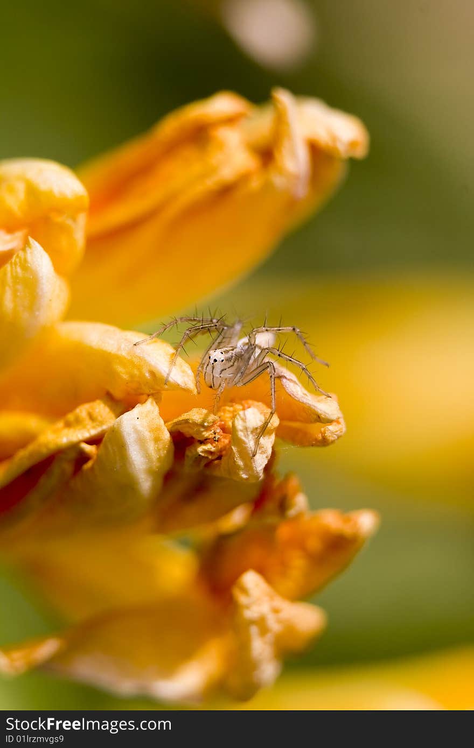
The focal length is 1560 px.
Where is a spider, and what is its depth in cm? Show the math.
Position in the image: (237, 356)
Endpoints: (134, 343), (326, 392)
Span in the image = √((326 − 134)² + (392 − 343)²) = 198 px
Real span ≈ 1.4 cm
Depth = focal length × real span ÷ span in the image = 1560 × 1.4 ÷ 198 = 11.0 cm
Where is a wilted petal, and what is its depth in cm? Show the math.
Position in the image: (290, 550)
Endpoints: (203, 569), (374, 531)
Span in the image = √((374 − 203)² + (569 − 531)²) = 175 px
Real span ≈ 1.3 cm
Depth = focal length × real span ÷ span in the image = 1560 × 1.3 ÷ 175 = 11.6 cm
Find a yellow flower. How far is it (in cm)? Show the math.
Position in the image: (203, 199)
Endpoints: (73, 289), (339, 111)
Span in the image = √((339 − 73)² + (289 − 111)²) = 320 px
Real span ≈ 2.4 cm
Depth = focal length × real span ÷ span in the image = 1560 × 2.4 ÷ 320 = 11.7 cm
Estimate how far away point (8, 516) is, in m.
0.105
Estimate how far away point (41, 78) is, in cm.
15.2
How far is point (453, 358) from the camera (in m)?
0.147
